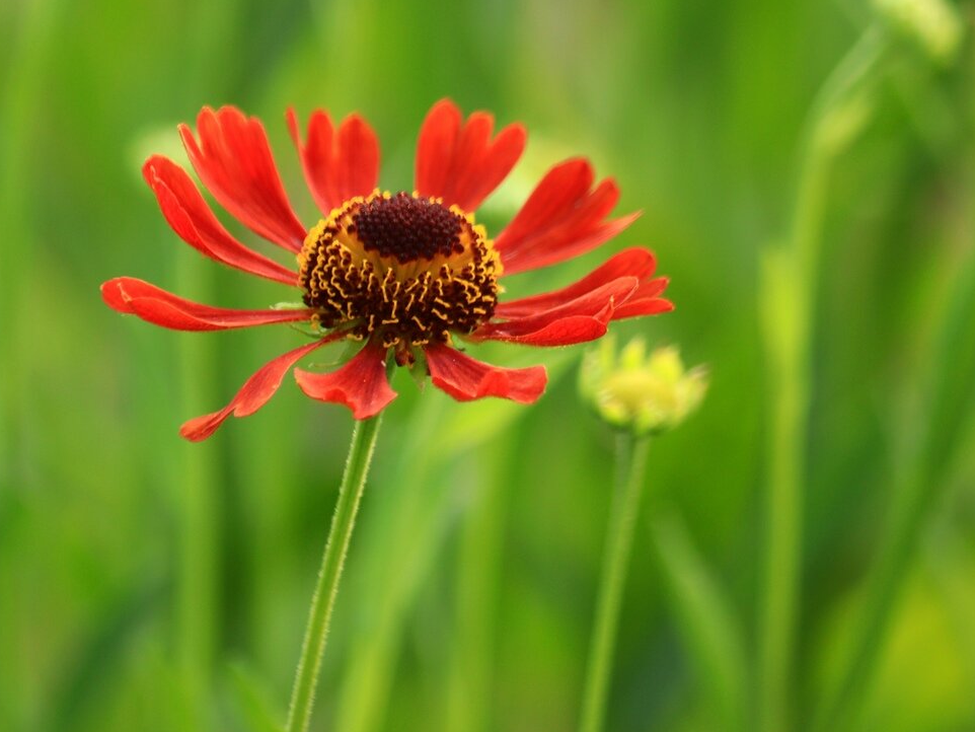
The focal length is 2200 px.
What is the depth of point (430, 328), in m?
0.203
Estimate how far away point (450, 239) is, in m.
0.211
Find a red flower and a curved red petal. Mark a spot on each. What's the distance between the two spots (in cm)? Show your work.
Red flower: at (393, 255), depth ≈ 20.8 cm
Curved red petal: at (186, 309), depth ≈ 20.1 cm
Offset in the image plane ≈ 1.9 cm
Depth offset = 20.8 − 20.1 = 0.7 cm
Distance = √(offset in the image plane² + depth offset²) = √(1.9² + 0.7²) = 2.0 cm
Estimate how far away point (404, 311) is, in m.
0.204
